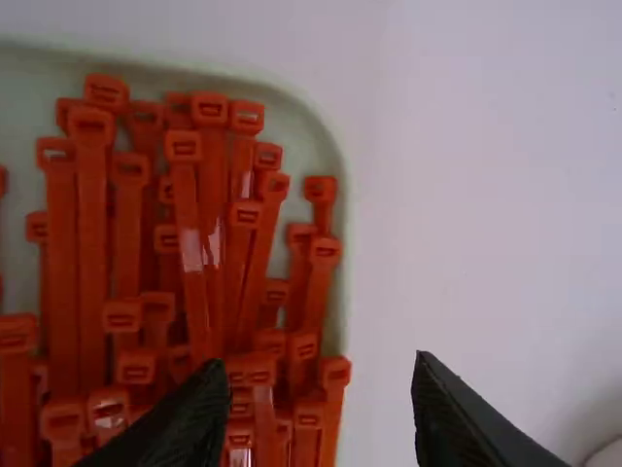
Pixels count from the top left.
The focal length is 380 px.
Measure how far pixel (136, 116) and the tray near (334, 156) are from each other.
distance from pixel (136, 116) to the tray near (334, 156) is roughly 58 mm
What's the distance to pixel (190, 192) from the camera position?
In this image, the depth of pixel (190, 192) is roughly 102 mm.
Could you estimate how far the tray near (334, 156) is from the camera?
Seen from the camera, the tray near (334, 156) lies at a depth of 121 mm.
Of pixel (436, 419) and pixel (136, 116), which one is farther from the camera?
Of pixel (136, 116) and pixel (436, 419), the one sitting further away is pixel (136, 116).
Order pixel (438, 229) and pixel (71, 16) by distance to the camera: which is closest?
Of pixel (438, 229) and pixel (71, 16), the shallower in depth is pixel (71, 16).
Guess how far pixel (265, 279) is from the lens.
In this image, the depth of pixel (265, 279) is roughly 117 mm.
Can you estimate how far pixel (438, 229) is from pixel (190, 192)?
A straight line from pixel (190, 192) to pixel (438, 229) would be 96 mm long.
How long would a straight line from pixel (71, 16) to pixel (265, 279) be?
The vector from pixel (71, 16) to pixel (265, 279) has a length of 87 mm.
